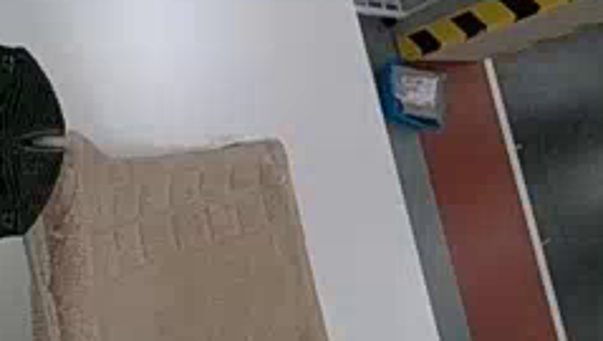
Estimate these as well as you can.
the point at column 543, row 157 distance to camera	10.9 ft.
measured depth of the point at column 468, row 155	8.5 ft.
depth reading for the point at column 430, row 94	7.0 ft.
